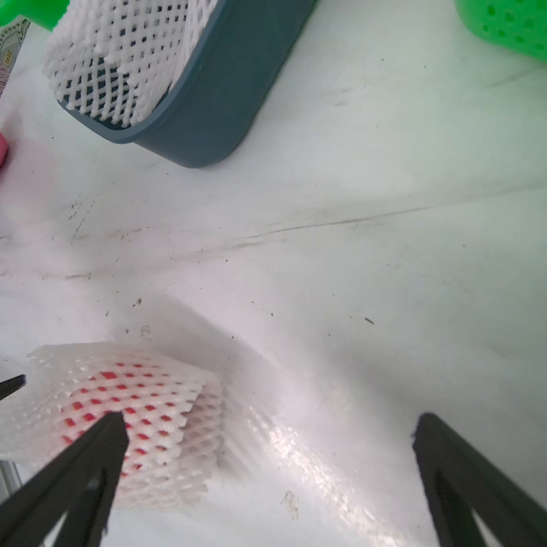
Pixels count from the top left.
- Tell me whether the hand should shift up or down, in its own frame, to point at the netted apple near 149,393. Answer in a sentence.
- In the gripper's frame, pointing straight at the netted apple near 149,393 requires the gripper to move down.
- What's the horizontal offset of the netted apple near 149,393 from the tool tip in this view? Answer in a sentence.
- Relative to the jaws, the side-to-side position of the netted apple near 149,393 is 6.5 cm left.
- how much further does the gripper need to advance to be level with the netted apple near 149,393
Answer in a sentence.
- To be level with the netted apple near 149,393, the gripper must still advance 5.4 cm.
